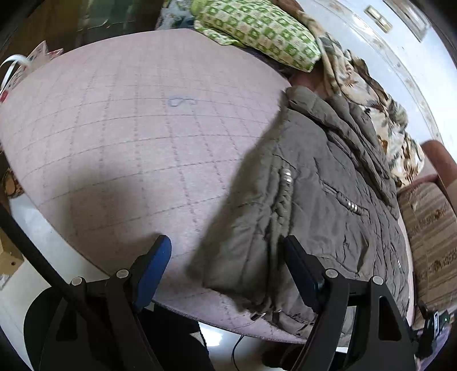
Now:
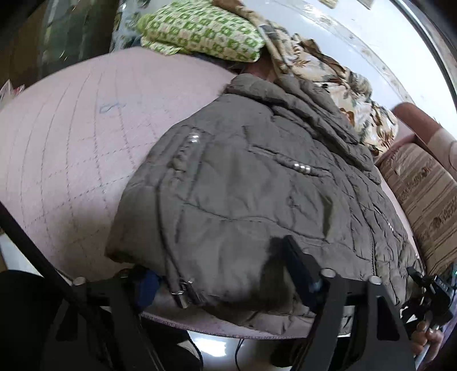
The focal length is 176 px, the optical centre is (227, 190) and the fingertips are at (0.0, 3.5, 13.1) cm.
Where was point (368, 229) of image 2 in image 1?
[384, 266]
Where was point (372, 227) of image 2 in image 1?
[386, 264]
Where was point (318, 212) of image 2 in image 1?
[358, 250]
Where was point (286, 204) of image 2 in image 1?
[342, 242]
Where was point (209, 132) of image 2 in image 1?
[294, 166]
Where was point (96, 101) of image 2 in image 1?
[161, 90]
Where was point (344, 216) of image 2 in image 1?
[372, 255]
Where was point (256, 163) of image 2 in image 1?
[327, 203]
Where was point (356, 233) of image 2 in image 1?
[376, 270]
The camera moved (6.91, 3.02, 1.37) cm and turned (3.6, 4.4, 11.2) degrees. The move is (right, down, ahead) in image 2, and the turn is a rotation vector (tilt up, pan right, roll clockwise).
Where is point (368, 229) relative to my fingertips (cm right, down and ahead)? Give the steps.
Match in image 1: (384, 266)
Lens distortion: too large to triangulate
Depth by eye ≈ 17.6 cm
Right of the camera ≈ 19.0 cm
Down from the camera ≈ 5.2 cm
Offset = (right, down, depth) - fingertips = (19.0, 5.2, 17.6) - (0.0, 3.5, 13.1) = (19.0, 1.7, 4.5) cm
Between the fingers? no
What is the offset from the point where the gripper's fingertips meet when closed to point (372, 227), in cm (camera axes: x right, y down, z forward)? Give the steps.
Match in image 1: (386, 264)
Lens distortion: too large to triangulate
Depth by eye ≈ 18.4 cm
Right of the camera ≈ 20.6 cm
Down from the camera ≈ 5.2 cm
Offset = (right, down, depth) - fingertips = (20.6, 5.2, 18.4) - (0.0, 3.5, 13.1) = (20.6, 1.7, 5.3) cm
Between the fingers? no
